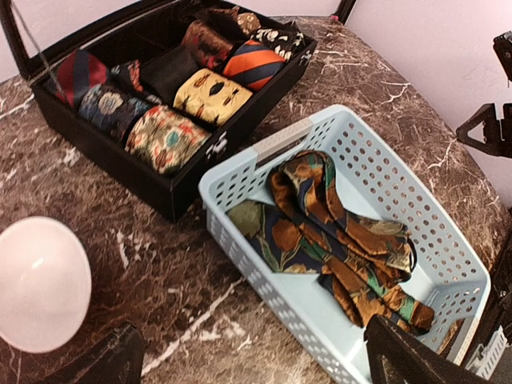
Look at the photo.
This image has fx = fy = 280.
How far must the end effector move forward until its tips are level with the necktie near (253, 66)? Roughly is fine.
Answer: About 30 centimetres.
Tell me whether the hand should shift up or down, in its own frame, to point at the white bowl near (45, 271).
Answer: You'd move down.
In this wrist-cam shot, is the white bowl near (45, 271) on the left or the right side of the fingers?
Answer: It's left for the white bowl near (45, 271).
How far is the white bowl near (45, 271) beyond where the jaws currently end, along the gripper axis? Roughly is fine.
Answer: About 10 centimetres.
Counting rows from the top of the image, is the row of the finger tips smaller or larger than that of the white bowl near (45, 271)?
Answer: The row number is larger for the finger tips.
